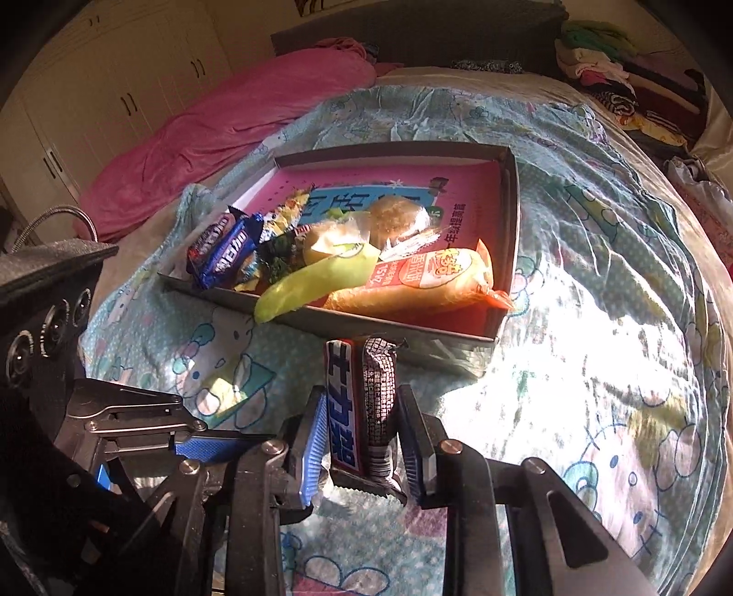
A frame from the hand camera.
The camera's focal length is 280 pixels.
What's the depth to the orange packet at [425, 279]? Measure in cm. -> around 12 cm
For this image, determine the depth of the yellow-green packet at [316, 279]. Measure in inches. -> around 5 in
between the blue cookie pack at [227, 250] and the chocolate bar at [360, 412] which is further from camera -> the blue cookie pack
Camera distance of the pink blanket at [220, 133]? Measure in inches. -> around 20 in
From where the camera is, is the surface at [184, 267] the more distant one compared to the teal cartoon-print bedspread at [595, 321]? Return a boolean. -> true
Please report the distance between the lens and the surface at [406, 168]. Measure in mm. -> around 272 mm
